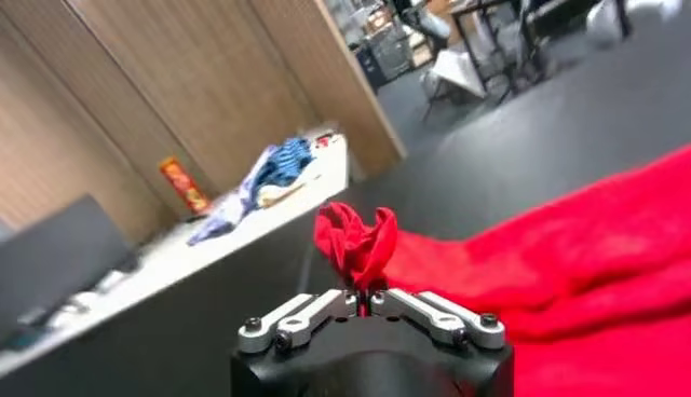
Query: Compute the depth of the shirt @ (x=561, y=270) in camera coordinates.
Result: 25.0 centimeters
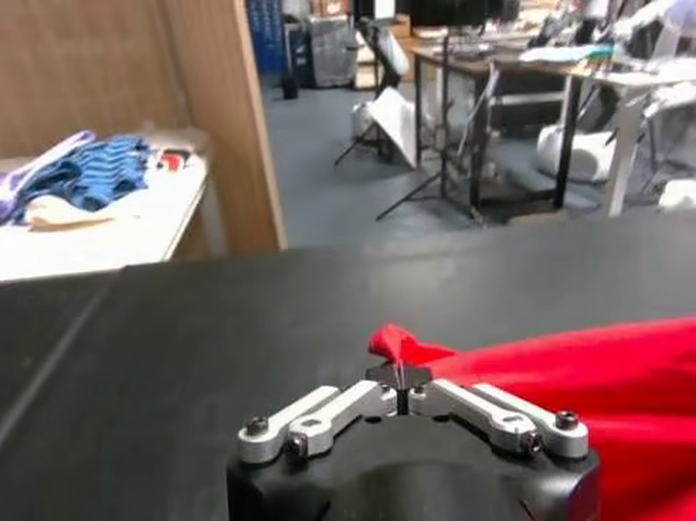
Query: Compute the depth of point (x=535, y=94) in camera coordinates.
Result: 366.0 centimeters
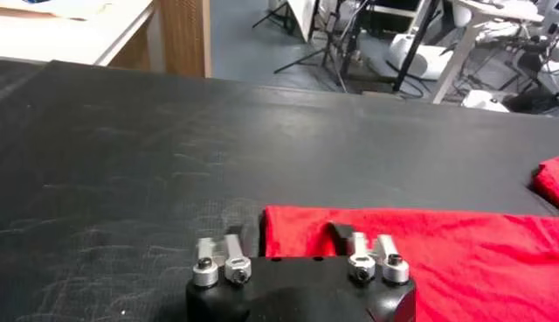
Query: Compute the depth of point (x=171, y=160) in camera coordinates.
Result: 26.6 centimeters
